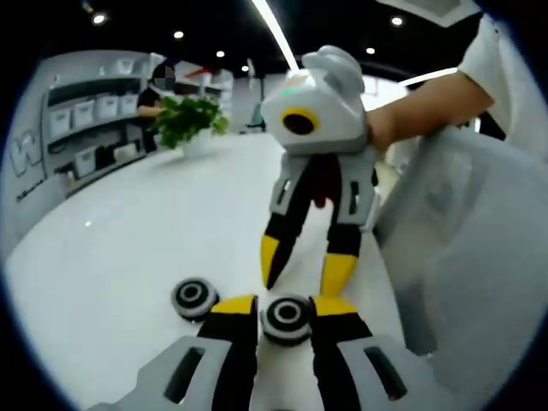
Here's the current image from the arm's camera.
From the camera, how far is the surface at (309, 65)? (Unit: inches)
4.1

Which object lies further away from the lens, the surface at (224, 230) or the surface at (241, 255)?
surface at (224, 230)

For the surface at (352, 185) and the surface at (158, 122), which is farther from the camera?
surface at (158, 122)

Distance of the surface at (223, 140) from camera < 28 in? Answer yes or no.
No.

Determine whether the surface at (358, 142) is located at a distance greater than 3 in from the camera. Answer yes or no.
Yes.

